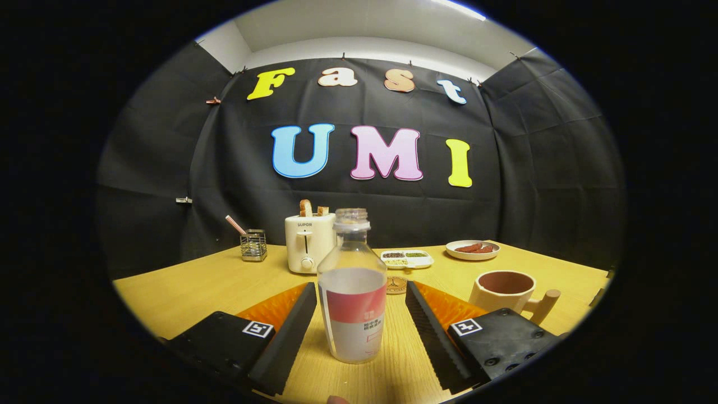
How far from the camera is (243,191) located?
716 mm

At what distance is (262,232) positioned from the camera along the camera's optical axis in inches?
21.19

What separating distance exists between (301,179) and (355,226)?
702mm

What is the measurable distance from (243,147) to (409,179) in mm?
838

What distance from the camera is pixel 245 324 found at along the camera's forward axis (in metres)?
0.063

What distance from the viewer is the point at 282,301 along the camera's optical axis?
0.109m

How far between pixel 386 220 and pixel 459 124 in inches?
31.39

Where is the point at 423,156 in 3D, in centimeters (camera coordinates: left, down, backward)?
(-28.9, -30.0, -84.0)

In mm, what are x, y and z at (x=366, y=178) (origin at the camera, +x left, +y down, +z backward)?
(-9, -154, -795)

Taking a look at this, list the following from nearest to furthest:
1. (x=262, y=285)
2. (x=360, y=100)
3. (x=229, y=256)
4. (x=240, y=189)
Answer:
(x=262, y=285) → (x=229, y=256) → (x=240, y=189) → (x=360, y=100)

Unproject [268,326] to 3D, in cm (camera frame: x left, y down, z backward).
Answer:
(5.1, 7.1, -6.8)

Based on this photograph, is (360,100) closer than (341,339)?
No

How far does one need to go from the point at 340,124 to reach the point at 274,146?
1.101 feet

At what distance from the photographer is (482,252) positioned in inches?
19.36

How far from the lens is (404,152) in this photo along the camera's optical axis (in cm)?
82.3

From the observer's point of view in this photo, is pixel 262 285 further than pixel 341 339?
Yes

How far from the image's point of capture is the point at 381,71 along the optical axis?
0.827 meters

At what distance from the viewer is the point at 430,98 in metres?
0.868

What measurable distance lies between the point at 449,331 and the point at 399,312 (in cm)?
21.9

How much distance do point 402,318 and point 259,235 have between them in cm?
50.4

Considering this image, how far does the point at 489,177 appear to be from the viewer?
916 mm

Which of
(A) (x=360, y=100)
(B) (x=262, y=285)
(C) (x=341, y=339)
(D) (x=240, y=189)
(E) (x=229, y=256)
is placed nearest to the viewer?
(C) (x=341, y=339)

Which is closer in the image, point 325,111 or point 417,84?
point 325,111
